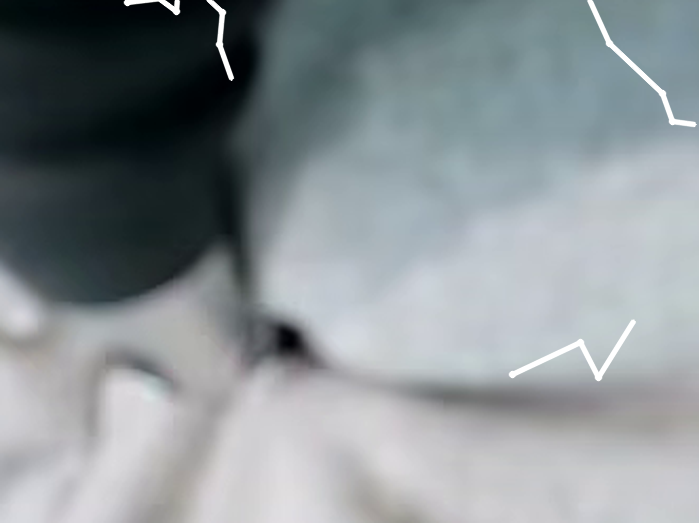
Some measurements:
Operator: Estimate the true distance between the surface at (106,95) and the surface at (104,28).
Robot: They're about 0.8 cm apart.
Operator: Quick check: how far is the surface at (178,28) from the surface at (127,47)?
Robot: About 0.6 cm.
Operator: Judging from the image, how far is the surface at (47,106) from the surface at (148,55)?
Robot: The distance is about 1.2 cm.
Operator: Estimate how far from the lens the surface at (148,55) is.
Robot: I'd say 7.3 cm.
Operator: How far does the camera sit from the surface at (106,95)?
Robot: About 7.6 cm.
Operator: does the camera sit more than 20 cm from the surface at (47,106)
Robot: no
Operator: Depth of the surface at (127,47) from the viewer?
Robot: Its depth is about 7.1 cm.
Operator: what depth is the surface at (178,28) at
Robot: It's 7.3 cm away.
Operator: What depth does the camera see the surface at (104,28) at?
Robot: Maybe 7.0 cm.
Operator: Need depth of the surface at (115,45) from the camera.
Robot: 7.1 cm, roughly.
